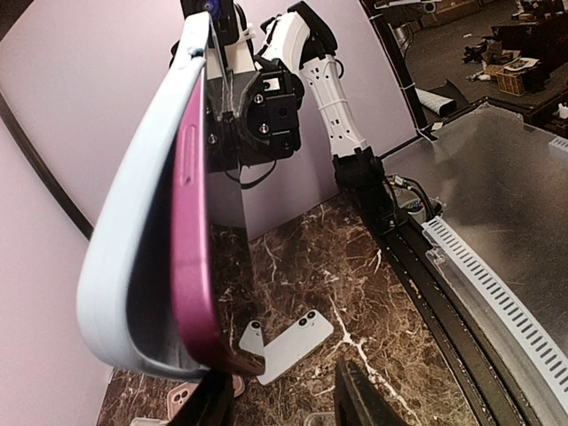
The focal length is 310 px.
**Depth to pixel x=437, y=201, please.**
It's 0.542 m away.

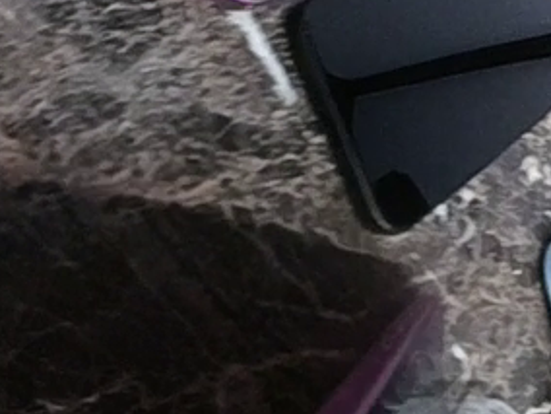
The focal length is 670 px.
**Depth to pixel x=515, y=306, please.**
It's 0.236 m away.

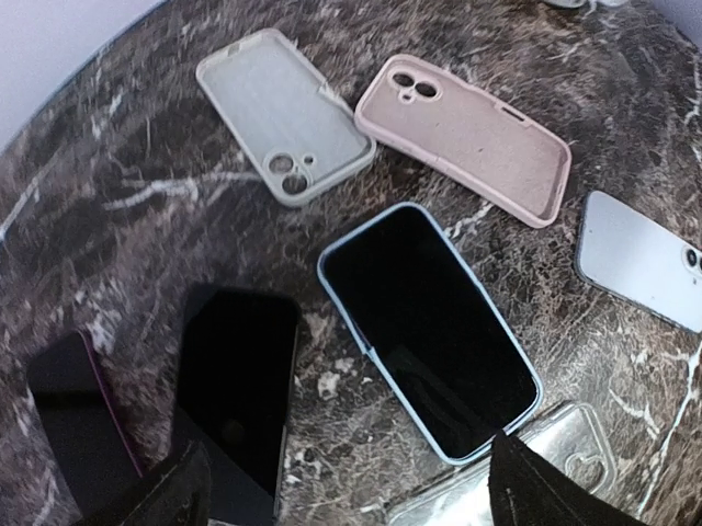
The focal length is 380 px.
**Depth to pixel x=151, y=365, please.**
It's 0.214 m away.

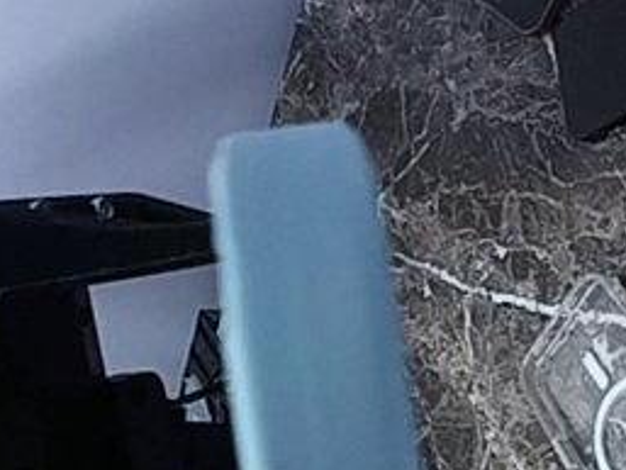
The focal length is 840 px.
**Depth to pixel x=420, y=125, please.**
It's 0.538 m away.

